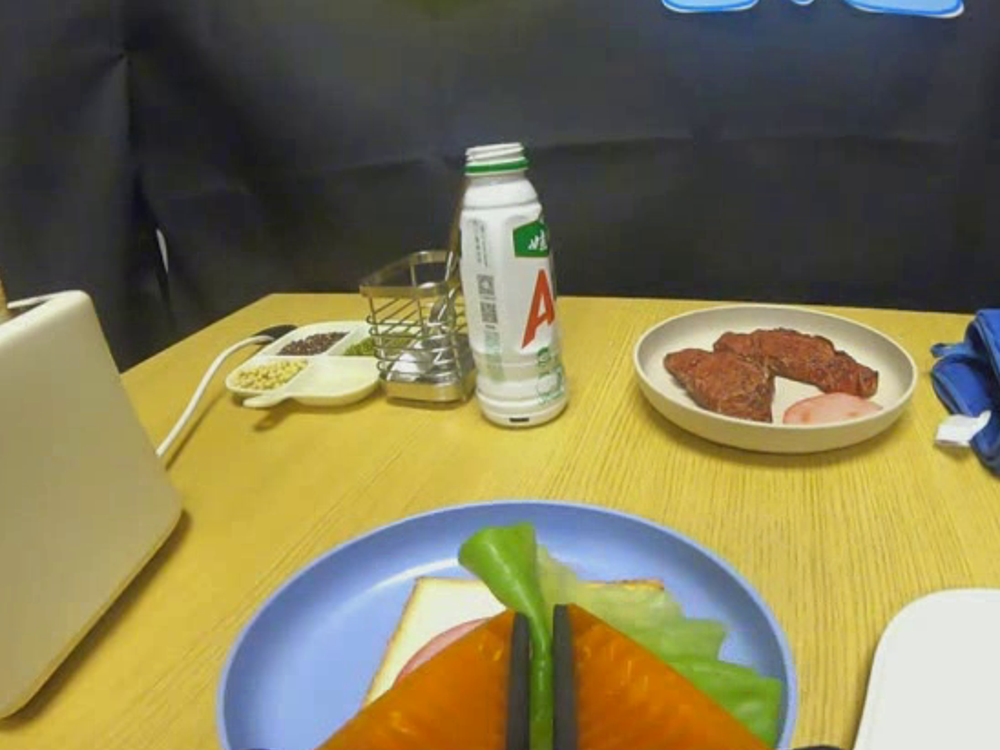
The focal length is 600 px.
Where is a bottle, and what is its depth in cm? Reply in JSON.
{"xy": [506, 241], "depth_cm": 36.2}
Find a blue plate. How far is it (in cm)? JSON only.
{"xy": [311, 643], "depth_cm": 23.1}
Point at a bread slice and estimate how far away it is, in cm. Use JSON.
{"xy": [449, 603], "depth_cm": 20.7}
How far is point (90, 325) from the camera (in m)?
0.256
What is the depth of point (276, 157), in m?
0.769
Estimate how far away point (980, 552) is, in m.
0.231
